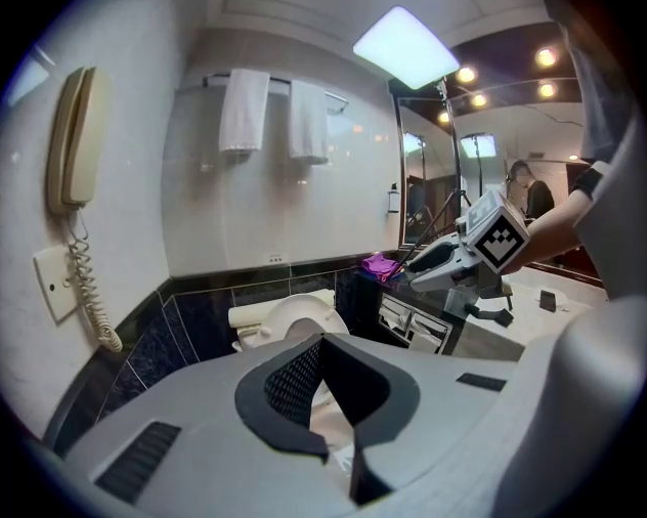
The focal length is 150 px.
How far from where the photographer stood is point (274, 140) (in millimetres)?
485

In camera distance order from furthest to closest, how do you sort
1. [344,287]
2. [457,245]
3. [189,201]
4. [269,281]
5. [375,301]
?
[344,287] > [375,301] > [269,281] > [189,201] > [457,245]

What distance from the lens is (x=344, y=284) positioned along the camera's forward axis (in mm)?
788

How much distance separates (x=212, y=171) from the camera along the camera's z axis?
0.416 meters

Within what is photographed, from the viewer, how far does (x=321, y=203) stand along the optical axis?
25.05 inches

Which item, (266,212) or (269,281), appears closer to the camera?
(266,212)

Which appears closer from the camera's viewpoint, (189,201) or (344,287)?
(189,201)

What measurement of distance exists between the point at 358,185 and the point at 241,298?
73.2 cm

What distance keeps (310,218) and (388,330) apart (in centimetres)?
61.1

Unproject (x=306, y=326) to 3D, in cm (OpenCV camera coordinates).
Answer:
(-5.3, 21.4, 46.9)

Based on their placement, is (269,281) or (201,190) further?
(269,281)

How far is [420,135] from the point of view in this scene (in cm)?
90.2

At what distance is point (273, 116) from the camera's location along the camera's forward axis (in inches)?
17.89

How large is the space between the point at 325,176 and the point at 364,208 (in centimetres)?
26.3

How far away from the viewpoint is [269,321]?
0.427m

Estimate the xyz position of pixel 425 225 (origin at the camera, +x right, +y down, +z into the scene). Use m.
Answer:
(0.759, -0.245, 1.021)

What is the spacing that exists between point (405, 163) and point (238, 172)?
0.956 meters

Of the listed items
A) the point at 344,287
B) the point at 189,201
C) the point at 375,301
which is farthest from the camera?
the point at 344,287

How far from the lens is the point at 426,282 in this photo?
234mm

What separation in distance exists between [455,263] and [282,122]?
71.2cm

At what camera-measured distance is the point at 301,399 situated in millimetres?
77

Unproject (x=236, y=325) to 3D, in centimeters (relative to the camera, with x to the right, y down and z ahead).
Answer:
(-31.0, 24.0, 49.0)

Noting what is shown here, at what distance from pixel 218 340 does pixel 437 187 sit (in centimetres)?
175.7
